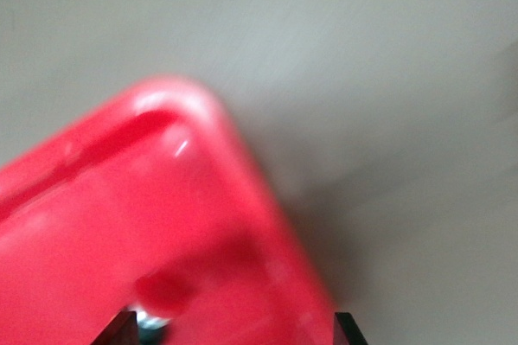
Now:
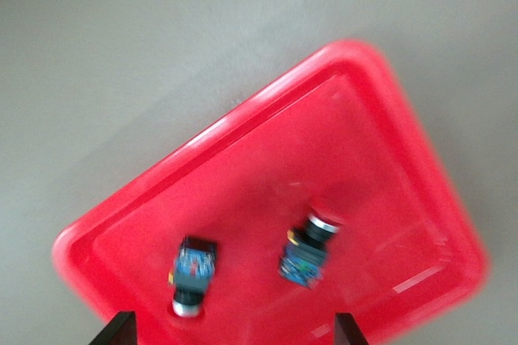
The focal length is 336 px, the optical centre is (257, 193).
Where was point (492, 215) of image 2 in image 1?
[401, 319]
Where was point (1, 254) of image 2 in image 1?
out of view
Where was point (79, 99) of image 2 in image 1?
out of view
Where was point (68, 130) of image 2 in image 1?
out of view
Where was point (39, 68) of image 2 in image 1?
out of view
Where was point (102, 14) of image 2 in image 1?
out of view
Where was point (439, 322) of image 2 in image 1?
out of view
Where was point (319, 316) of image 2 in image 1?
out of view
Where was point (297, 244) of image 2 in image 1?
hidden
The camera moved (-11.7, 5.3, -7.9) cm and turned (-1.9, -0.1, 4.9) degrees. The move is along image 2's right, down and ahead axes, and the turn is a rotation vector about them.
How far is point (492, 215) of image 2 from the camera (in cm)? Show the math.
Same point in image 1: (401, 319)
Lens distortion: small
Corrected for the turn = (401, 319) rotated by (1.9, 0.1, -4.9) degrees = (410, 294)
Parallax in x = 410 - 492 = -82 px
Pixels from centre = 410 - 257 = 153 px
Depth = (focal length × move right - pixels from centre × move ahead) / parallax = (336 × (-11.7) - 153 × (-7.9)) / (-82) = (-3931.2 - (-1208.7)) / (-82) = -2722.5 / (-82) = 33.2 cm
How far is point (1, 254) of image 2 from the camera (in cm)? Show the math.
Same point in image 1: out of view, so can't triangulate
Estimated depth ≈ 34.5 cm
